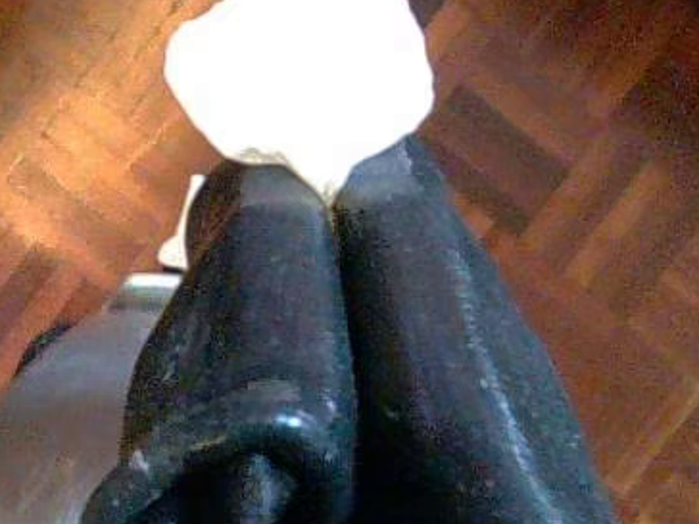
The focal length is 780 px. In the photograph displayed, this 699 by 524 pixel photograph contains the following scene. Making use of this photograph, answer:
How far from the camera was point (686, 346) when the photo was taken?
2.342 feet

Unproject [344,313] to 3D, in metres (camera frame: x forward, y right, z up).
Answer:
(0.062, -0.001, -0.004)

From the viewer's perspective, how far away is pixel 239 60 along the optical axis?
0.08m

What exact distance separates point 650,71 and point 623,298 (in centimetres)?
19.9

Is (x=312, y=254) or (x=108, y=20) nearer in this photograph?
(x=312, y=254)

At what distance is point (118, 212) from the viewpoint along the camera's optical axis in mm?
630

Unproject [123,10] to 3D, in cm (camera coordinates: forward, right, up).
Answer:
(61.6, -18.5, 20.5)

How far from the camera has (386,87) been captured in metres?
0.08

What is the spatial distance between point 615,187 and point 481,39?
0.17m

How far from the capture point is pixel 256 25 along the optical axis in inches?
3.10

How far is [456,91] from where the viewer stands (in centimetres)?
66.4

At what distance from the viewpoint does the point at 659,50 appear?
68.0 centimetres

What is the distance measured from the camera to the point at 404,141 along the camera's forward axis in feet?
0.27

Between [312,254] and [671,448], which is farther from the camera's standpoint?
[671,448]

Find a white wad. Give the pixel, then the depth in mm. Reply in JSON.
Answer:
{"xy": [298, 71], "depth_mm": 77}

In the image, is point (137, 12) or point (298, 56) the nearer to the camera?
point (298, 56)

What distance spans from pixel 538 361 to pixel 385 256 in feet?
0.05
